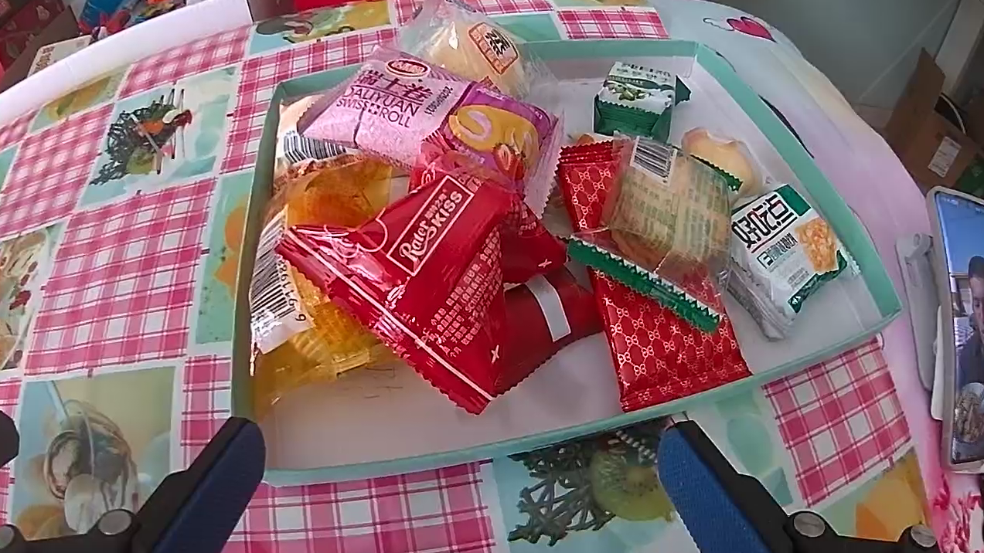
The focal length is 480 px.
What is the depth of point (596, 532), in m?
0.155
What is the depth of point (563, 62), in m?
0.289
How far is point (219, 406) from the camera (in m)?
0.185
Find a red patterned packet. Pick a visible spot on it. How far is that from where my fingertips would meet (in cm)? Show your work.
Where the fingertips would meet: at (461, 414), depth ≈ 12.9 cm
Red patterned packet: at (417, 273), depth ≈ 12.8 cm
Ahead = object depth - fingertip depth = 12.8 - 12.9 = -0.1 cm
Right of the fingertips ≈ -1.2 cm
Down from the fingertips ≈ -3.9 cm
Straight-line distance = √(ahead² + right² + down²) = √((-0.1)² + (-1.2)² + (-3.9)²) = 4.1 cm
